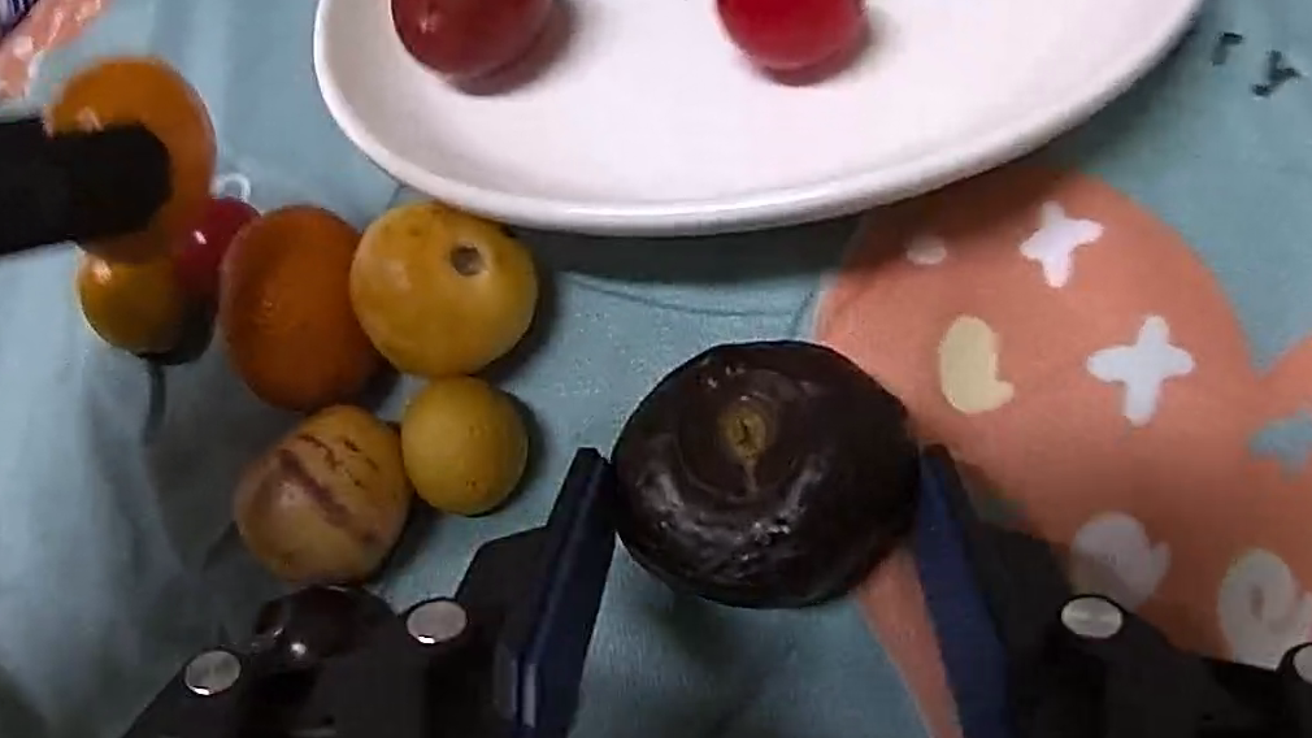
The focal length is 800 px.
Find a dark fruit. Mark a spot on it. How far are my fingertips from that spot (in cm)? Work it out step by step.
Where the fingertips would meet: pixel (775, 488), depth ~ 12.9 cm
Dark fruit: pixel (767, 491), depth ~ 10.8 cm
Forward = object depth - fingertip depth = 10.8 - 12.9 = -2.1 cm
Right of the fingertips ~ -0.1 cm
Down from the fingertips ~ -0.6 cm
Total distance = sqrt(forward**2 + right**2 + down**2) = sqrt((-2.1)**2 + (-0.1)**2 + (-0.6)**2) = 2.2 cm
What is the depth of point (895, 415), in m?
0.120
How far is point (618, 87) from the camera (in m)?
0.194
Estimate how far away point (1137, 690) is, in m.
0.063
